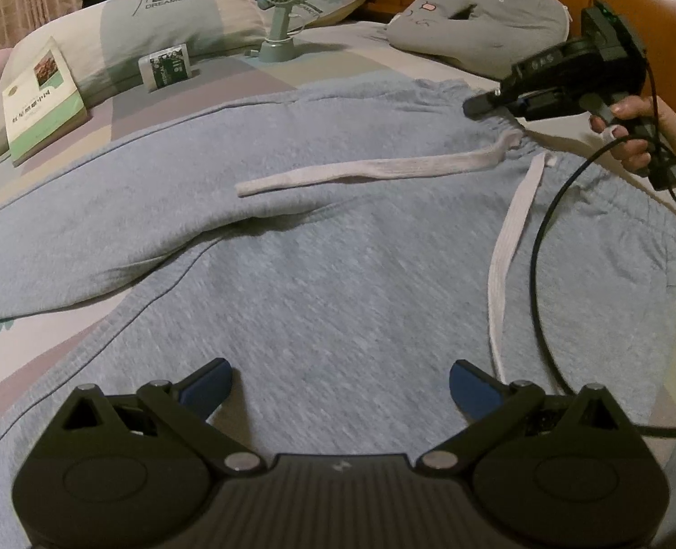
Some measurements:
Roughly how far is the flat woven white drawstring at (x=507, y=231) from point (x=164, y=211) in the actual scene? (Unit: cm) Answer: 24.6
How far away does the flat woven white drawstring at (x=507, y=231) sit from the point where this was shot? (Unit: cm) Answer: 19.8
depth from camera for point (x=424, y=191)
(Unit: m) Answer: 0.220
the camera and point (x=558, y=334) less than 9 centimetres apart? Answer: no
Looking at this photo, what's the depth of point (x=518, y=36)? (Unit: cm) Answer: 38.9
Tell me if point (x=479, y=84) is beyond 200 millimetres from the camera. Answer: yes
